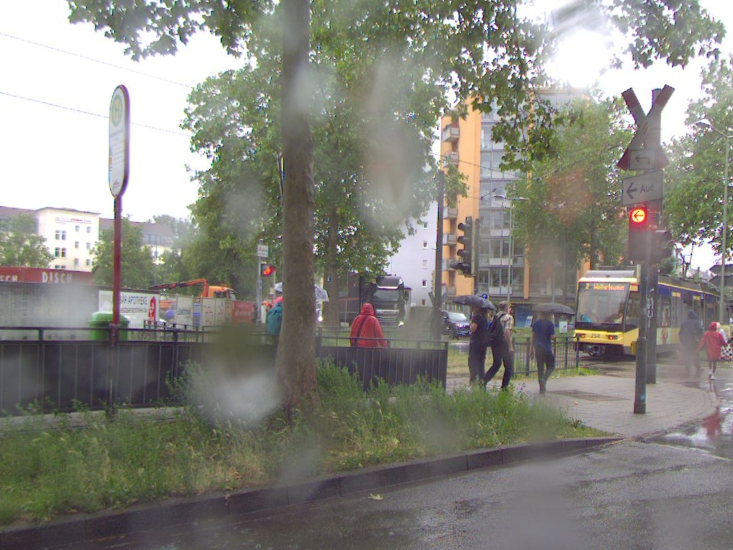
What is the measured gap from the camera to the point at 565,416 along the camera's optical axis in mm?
8732

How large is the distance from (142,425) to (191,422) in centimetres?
65

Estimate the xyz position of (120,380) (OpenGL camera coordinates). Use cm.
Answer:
(-272, -112, -746)

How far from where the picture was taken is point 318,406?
7.07 m

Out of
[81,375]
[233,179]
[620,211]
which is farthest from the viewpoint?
[233,179]

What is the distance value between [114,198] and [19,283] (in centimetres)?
1180

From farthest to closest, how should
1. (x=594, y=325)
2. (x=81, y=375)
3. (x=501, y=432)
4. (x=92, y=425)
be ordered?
(x=594, y=325) > (x=501, y=432) > (x=81, y=375) > (x=92, y=425)

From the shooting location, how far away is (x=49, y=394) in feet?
22.7

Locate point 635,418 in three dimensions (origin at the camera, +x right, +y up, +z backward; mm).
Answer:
(3815, -1957, -9360)

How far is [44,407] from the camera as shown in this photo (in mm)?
6883

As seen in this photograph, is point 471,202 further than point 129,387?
Yes

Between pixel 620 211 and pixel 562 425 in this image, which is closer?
pixel 562 425

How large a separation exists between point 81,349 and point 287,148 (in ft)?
9.79

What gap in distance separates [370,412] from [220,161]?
2057cm

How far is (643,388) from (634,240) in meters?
3.82

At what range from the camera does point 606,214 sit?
427 inches

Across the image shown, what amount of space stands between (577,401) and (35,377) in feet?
26.8

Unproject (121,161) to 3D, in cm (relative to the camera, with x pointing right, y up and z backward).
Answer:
(-263, 117, -741)

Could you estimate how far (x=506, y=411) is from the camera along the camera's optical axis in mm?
8728

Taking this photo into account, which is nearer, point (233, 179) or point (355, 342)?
point (355, 342)

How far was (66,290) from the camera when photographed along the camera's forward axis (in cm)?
1882

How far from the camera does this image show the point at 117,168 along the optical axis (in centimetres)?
741

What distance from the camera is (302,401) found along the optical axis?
6.86m
